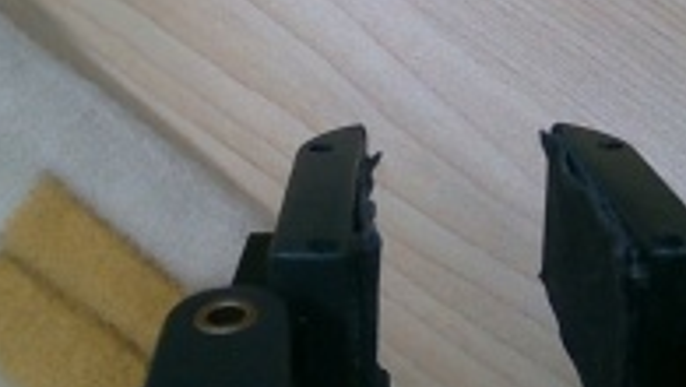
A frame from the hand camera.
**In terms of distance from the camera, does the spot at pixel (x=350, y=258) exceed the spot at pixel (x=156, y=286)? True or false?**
False.

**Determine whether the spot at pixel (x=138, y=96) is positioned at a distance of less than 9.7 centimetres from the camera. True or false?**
False.

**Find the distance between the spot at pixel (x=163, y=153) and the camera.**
17.5 centimetres.

